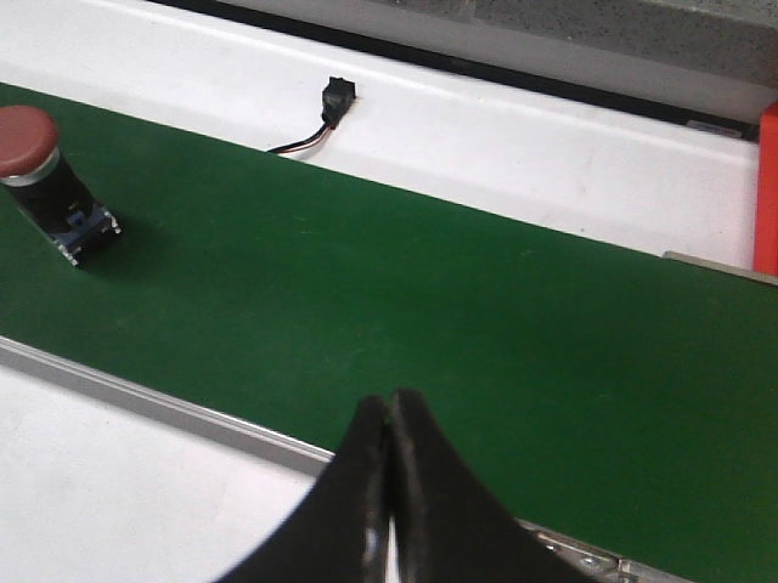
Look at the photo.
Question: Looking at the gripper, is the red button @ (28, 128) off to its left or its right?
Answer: left

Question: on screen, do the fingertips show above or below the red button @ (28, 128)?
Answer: below

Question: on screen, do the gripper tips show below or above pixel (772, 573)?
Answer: above

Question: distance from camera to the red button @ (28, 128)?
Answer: 24.5cm

